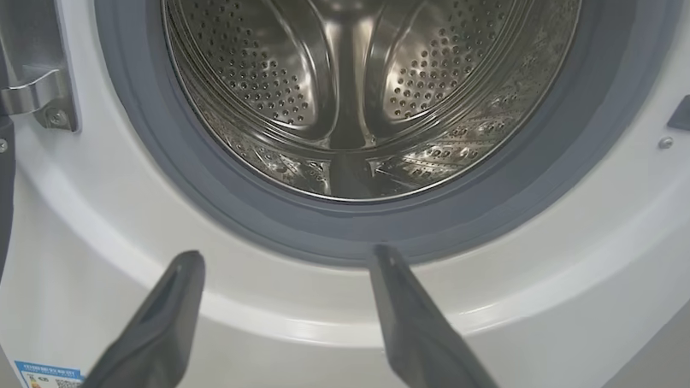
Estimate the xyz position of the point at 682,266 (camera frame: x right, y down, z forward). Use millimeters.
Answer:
(246, 53, 334)

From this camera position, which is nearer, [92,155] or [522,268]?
[92,155]

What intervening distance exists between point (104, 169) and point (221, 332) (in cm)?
16.5

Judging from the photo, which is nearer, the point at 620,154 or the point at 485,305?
the point at 620,154

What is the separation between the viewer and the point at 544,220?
1.061ft

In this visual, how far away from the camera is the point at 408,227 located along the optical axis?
0.336m

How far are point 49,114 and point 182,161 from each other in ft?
0.269

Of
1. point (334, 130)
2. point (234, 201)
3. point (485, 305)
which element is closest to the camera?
point (234, 201)

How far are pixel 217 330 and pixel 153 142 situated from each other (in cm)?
17.2

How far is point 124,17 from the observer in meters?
0.207

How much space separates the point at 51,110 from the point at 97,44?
0.177ft

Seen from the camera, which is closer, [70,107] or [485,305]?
[70,107]

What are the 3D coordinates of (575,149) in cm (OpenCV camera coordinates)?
(14.5, -2.9, 28.5)

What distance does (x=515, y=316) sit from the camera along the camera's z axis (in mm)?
360

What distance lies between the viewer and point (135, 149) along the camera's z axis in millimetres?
256

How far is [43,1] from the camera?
0.192 metres

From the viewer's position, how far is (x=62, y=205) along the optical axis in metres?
0.264

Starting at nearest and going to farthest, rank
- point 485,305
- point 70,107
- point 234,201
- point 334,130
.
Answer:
point 70,107, point 234,201, point 485,305, point 334,130

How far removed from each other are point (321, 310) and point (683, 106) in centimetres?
28.7

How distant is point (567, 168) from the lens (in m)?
0.293

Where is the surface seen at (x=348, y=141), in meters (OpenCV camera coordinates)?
(0.004, -0.076, 0.623)

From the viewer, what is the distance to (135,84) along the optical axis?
229 millimetres

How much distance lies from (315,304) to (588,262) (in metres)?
0.212
